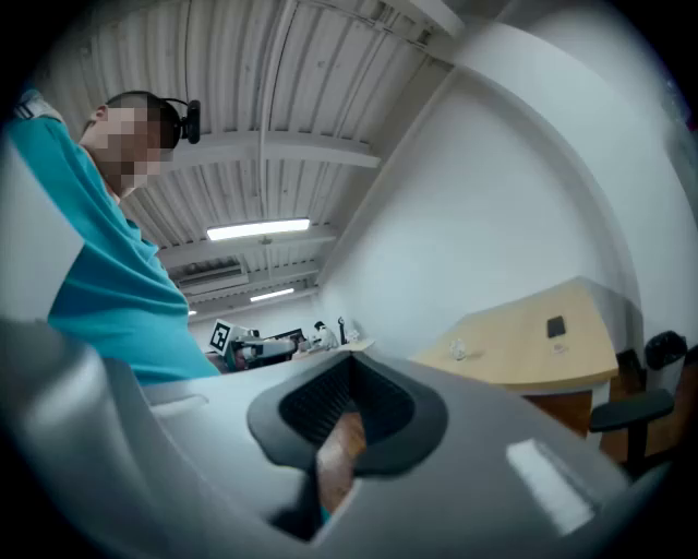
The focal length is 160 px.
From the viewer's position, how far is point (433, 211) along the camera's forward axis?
1.462 meters

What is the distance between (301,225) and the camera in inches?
75.67

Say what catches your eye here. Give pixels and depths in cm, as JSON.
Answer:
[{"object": "cup", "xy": [460, 351], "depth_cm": 60.4}]

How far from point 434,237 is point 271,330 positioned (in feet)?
17.114

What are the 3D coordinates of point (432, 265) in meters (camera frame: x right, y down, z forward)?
(0.858, -0.073, 1.616)

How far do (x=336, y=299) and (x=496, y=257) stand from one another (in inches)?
144.00

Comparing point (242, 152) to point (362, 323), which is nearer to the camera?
point (242, 152)

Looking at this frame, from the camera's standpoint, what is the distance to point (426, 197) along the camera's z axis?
1.487 meters

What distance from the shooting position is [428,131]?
1228 millimetres

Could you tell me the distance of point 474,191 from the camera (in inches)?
41.82

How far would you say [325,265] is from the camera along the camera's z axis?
4.237 metres

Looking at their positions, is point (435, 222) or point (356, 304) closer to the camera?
point (435, 222)

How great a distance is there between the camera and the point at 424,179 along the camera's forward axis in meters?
1.449

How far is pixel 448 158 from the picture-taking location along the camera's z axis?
1.161 m

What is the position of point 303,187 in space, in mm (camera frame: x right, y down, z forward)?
(-665, -1209, 2116)

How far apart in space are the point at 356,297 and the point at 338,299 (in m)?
0.970

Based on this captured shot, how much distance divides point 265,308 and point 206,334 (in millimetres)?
2176
